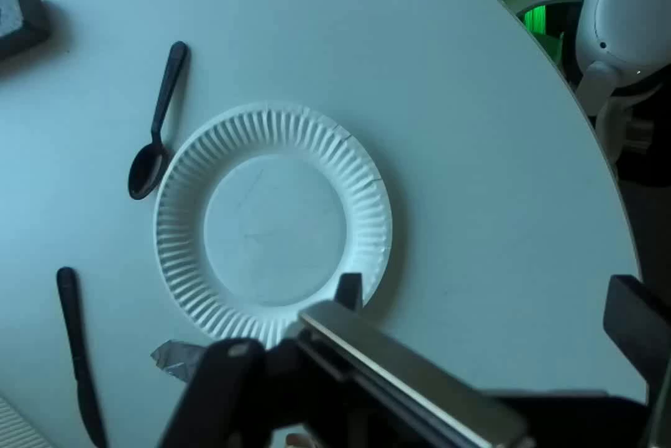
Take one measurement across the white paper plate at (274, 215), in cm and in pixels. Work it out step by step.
Physical size: about 22.5 cm
Edges: (161, 270), (377, 169)
Size in pixels = sqrt((377 - 161)^2 + (270 - 169)^2) = 238 px
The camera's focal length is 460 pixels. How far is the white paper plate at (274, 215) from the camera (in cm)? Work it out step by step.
Depth = focal length * physical size / size in pixels = 460 * 22.5 / 238 = 43.5 cm
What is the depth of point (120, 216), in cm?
45.7
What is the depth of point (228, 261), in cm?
43.4
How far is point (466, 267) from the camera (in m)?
0.399
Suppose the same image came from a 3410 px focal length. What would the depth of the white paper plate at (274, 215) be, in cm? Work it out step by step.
Depth = focal length * physical size / size in pixels = 3410 * 22.5 / 238 = 322.4 cm
